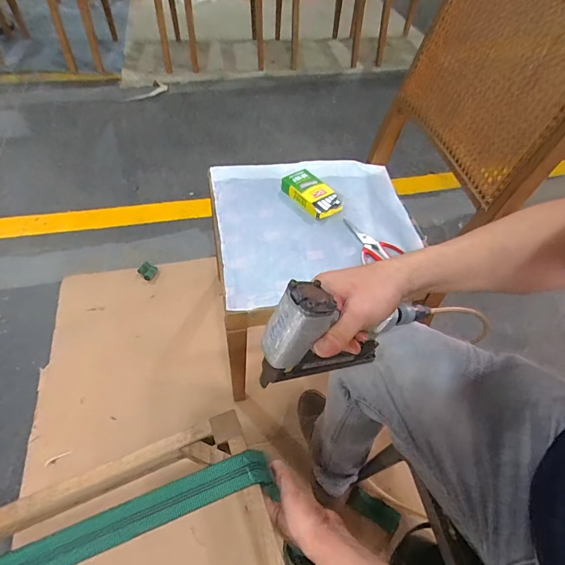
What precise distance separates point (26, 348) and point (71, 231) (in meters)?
0.509

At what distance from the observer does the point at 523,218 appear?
0.406m

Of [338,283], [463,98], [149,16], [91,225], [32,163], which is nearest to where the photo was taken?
[338,283]

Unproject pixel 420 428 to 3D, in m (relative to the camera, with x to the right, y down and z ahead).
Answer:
(0.180, 0.192, 0.485)

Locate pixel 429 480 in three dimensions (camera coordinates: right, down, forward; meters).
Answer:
(0.191, 0.256, 0.478)

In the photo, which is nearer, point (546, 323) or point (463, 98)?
point (463, 98)

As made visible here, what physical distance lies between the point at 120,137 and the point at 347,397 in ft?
5.495

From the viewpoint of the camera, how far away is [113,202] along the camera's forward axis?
1.555 m

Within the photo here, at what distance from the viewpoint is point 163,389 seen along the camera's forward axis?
1.031 m

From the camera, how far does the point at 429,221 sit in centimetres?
152.9

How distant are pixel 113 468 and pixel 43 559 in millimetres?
118

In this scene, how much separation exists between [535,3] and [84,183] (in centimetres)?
155.4

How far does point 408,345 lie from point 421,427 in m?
0.113

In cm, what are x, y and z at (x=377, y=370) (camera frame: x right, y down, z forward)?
(13.8, 12.8, 53.9)

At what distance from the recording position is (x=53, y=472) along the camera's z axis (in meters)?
0.887

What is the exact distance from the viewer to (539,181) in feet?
1.913

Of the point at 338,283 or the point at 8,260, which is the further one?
the point at 8,260

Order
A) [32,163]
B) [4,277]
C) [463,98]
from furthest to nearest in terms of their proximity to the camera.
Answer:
[32,163] > [4,277] > [463,98]

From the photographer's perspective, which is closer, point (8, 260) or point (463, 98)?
point (463, 98)

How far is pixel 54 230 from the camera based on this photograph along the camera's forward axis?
141.0 cm

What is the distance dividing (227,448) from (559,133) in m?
0.647

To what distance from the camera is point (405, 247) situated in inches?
31.71

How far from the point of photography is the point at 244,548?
795 mm
